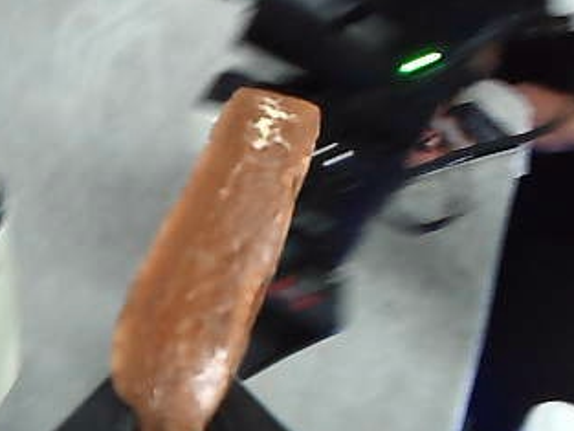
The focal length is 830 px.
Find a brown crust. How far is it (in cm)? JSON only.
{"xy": [204, 310], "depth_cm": 10.8}
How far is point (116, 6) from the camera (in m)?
0.97
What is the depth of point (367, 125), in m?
0.35
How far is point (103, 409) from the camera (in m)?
0.11
